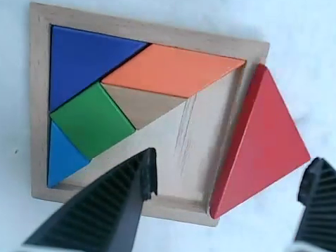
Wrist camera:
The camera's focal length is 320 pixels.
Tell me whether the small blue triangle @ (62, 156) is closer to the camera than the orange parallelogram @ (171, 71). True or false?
false
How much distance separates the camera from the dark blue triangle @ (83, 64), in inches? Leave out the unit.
6.8
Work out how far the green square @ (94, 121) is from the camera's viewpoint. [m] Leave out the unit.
0.186
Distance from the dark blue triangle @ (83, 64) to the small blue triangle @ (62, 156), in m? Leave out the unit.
0.061
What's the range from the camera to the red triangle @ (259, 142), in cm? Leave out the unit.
18.7
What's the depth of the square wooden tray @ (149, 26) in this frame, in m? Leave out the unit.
0.161
